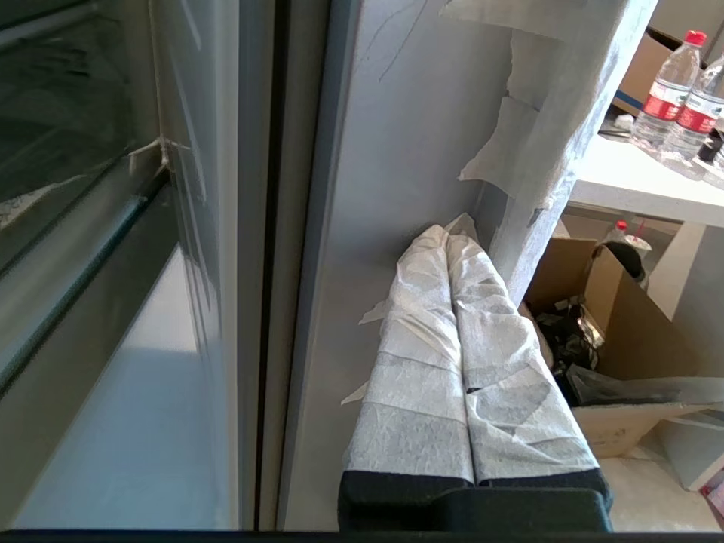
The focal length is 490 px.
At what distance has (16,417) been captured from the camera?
42.0cm

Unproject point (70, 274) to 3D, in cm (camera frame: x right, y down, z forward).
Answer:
(-29.6, 0.3, 52.3)

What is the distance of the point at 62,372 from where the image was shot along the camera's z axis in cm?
46.9

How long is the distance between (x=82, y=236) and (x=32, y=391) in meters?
0.183

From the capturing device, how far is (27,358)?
1.470 feet

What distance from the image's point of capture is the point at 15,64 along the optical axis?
45.1cm

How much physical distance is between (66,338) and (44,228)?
11.3 centimetres

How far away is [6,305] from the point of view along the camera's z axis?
44.2 cm

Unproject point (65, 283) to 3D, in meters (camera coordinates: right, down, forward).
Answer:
(-0.295, 0.012, 0.513)

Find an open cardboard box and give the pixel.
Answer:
(620, 317)

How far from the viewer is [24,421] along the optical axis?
1.387ft

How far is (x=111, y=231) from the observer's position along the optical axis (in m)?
0.604

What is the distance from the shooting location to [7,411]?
417mm

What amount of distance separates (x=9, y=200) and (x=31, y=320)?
0.356ft
